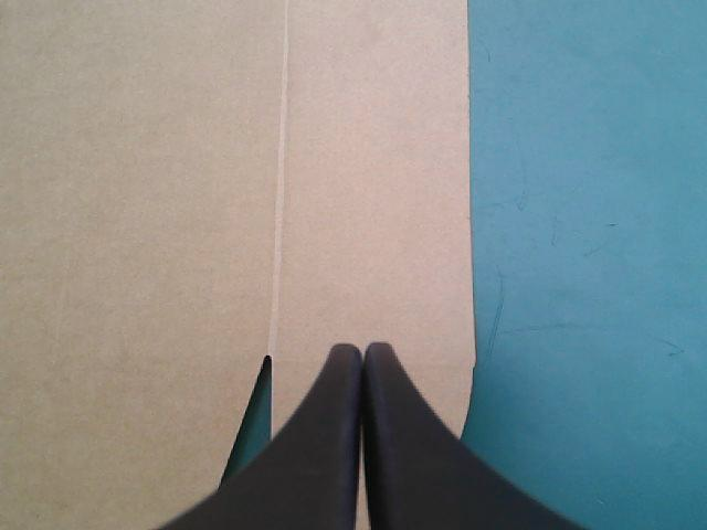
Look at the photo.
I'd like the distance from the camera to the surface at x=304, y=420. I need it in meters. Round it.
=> 0.09 m
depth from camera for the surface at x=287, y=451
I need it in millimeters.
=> 76 mm
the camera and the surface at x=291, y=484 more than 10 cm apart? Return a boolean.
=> false
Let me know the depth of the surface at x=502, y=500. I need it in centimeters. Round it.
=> 7 cm
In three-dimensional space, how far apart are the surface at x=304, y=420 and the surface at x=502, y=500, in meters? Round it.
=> 0.03 m
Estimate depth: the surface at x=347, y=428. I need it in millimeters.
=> 84 mm
